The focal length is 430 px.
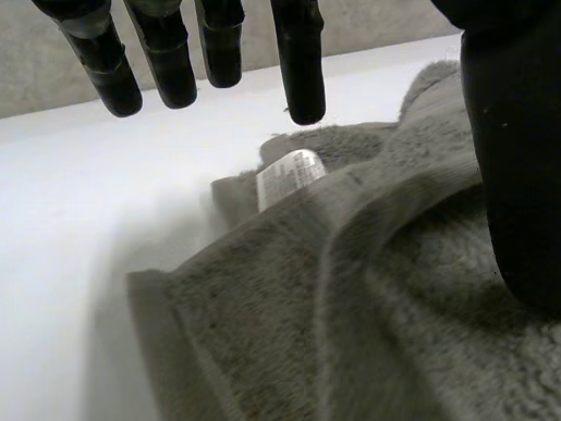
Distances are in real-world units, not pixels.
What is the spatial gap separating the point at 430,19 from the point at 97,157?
1.781 ft

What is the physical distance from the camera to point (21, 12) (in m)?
0.53

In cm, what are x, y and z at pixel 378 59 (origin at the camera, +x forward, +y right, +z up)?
(59.1, 13.6, 21.0)

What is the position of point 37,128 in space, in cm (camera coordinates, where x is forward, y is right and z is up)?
(48.9, -26.8, 9.0)

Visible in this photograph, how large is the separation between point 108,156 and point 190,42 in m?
0.27

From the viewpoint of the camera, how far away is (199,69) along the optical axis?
0.60 meters

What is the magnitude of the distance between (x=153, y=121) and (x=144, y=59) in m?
0.16

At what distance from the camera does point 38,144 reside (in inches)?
17.28

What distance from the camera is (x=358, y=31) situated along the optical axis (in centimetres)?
63.9

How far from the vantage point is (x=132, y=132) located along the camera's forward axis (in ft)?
1.43

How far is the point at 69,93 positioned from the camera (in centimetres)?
57.4

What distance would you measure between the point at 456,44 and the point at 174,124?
17.46 inches

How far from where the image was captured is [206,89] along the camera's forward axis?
1.818ft

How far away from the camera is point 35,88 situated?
562mm
